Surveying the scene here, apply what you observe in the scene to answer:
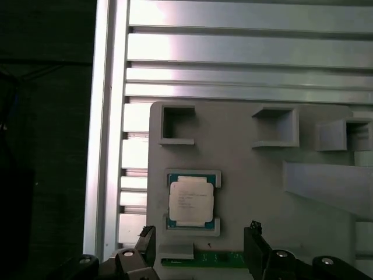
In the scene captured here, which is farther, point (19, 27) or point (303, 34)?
point (19, 27)

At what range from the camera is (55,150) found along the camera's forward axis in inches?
43.16

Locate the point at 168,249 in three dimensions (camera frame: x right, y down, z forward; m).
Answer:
(-0.017, 0.104, 0.226)

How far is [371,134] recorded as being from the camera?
0.204 meters

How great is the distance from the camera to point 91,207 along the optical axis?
9.74 inches

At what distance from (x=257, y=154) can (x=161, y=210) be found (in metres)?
0.116

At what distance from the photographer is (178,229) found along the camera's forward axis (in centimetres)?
22.8

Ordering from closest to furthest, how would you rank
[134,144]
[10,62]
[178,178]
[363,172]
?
[363,172] < [178,178] < [134,144] < [10,62]

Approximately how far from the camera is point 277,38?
0.254 meters

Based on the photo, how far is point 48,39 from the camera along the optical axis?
1.129 meters

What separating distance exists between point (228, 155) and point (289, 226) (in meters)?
0.097

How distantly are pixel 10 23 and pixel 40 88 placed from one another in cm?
37.4

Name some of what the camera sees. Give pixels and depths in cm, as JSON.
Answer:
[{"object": "cpu", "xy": [190, 200], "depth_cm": 22.5}]

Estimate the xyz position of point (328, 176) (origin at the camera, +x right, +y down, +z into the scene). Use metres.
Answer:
(0.102, 0.024, 0.163)

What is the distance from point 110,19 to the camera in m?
0.260

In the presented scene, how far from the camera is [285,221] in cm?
23.9

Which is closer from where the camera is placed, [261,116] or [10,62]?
[261,116]

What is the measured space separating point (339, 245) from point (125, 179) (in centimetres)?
23.6
